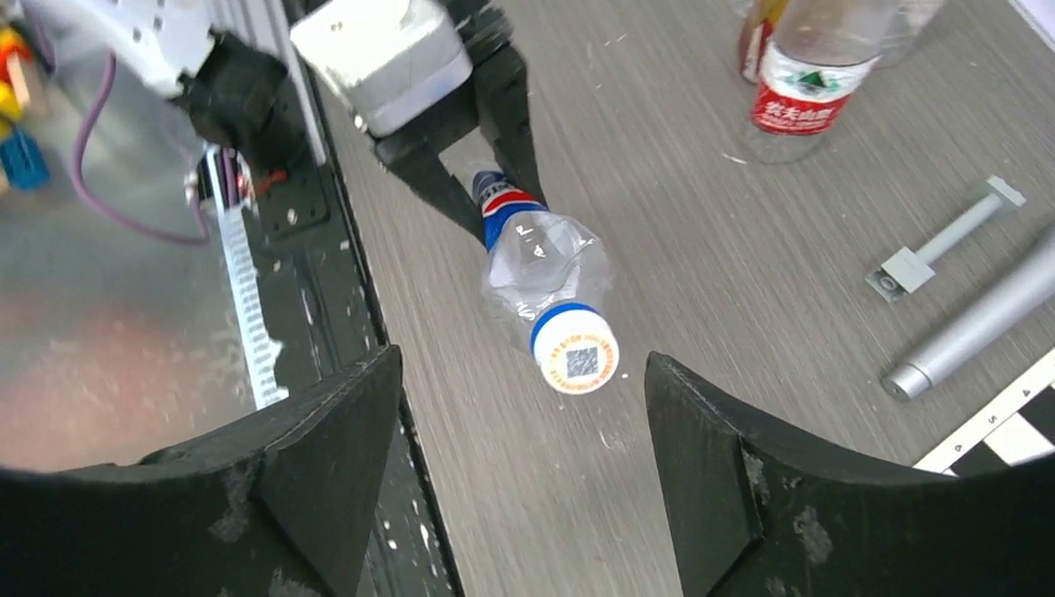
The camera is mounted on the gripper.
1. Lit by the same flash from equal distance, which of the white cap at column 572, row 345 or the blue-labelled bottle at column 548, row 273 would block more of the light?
the blue-labelled bottle
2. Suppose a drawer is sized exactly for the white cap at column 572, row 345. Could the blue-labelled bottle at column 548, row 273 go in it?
no
